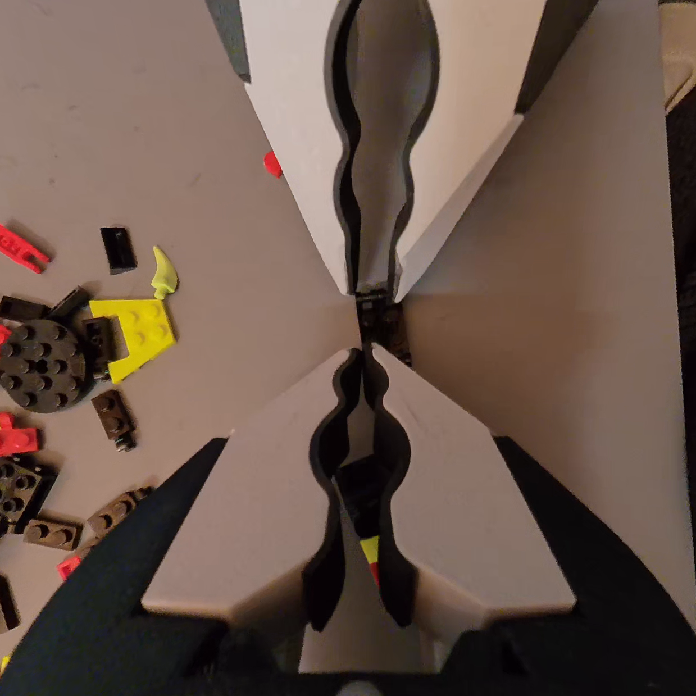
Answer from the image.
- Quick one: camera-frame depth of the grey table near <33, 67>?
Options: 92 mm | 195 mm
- 195 mm
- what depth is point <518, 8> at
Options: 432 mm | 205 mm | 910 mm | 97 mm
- 97 mm
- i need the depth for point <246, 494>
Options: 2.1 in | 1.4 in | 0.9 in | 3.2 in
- 3.2 in
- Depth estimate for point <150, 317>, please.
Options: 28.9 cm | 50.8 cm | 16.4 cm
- 16.4 cm
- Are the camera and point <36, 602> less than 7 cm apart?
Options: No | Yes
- No
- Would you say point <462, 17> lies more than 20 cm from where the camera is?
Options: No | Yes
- No
